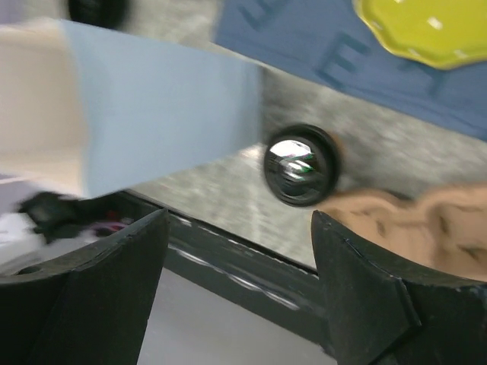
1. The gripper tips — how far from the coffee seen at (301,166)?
0.160 m
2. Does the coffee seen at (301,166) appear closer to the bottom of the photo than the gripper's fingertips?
no
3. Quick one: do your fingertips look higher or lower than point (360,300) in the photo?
higher
